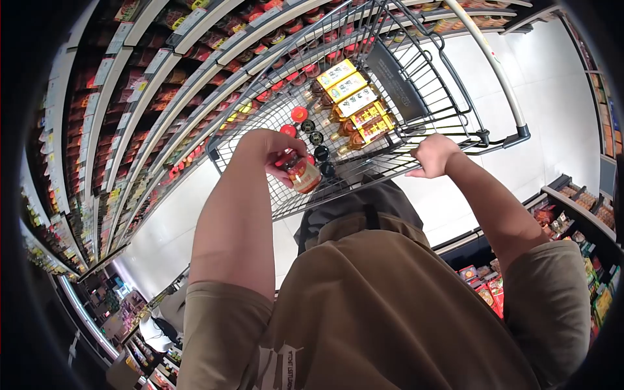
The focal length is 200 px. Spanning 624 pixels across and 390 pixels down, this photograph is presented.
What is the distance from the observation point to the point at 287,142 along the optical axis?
386 mm

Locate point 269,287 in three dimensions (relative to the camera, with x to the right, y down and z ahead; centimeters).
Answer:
(-6.1, 9.8, 19.9)

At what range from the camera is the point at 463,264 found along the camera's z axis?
111.0 cm

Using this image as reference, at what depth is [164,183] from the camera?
4.517 ft

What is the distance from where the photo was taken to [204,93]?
0.702 metres

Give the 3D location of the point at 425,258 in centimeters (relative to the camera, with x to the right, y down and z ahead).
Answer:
(15.5, 9.3, 27.1)

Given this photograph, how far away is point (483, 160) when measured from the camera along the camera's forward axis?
1.104m

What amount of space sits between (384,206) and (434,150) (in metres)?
0.226

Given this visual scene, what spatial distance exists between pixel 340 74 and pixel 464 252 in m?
1.351

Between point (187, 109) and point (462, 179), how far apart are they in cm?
107.9

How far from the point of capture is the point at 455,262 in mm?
1158

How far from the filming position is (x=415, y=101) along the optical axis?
498 mm

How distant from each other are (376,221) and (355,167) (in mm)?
331

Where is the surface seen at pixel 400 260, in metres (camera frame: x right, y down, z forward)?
(0.116, 0.097, 0.282)

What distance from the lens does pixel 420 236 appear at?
0.499 m

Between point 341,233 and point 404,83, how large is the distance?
1.529 ft

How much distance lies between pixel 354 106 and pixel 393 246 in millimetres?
544

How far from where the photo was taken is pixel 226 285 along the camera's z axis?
16.1 cm
